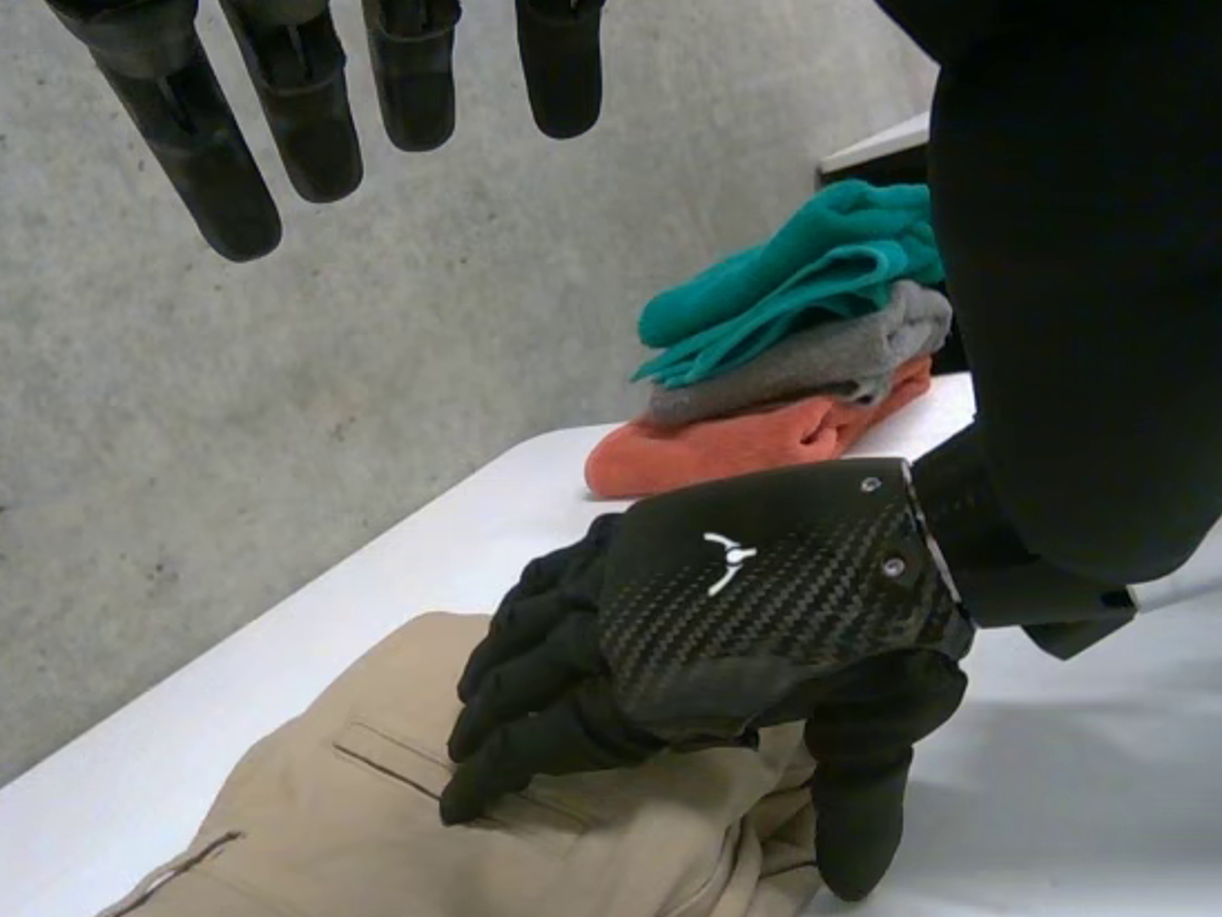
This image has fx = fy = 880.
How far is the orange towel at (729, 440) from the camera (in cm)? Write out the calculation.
Actual span ≈ 25.6 cm
Endpoints: (585, 472), (913, 400)
Span in the image = √((913 - 585)² + (472 - 400)²) = 336 px
Depth = focal length · actual span / span in the image = 880 · 25.6 / 336 = 67.0 cm
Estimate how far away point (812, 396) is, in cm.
60.2
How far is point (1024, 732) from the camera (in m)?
0.32
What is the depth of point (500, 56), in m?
1.02
